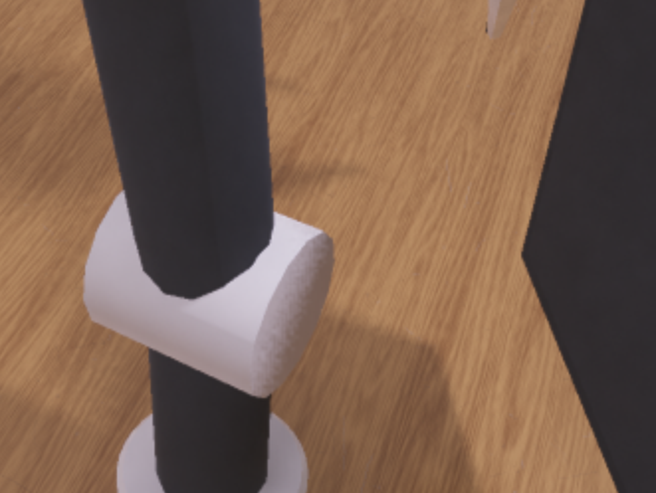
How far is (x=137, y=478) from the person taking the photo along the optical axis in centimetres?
67.9

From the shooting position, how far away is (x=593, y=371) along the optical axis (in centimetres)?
62.3

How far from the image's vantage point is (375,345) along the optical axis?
2.683 ft

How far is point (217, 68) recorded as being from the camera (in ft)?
1.399

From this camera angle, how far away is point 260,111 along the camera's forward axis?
46.9 centimetres

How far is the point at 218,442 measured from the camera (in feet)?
2.027

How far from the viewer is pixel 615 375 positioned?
0.594m

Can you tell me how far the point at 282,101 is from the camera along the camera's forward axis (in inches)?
40.41

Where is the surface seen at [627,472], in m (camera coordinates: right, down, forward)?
(0.151, 0.114, 0.588)

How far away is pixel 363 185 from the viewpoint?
94.8 cm
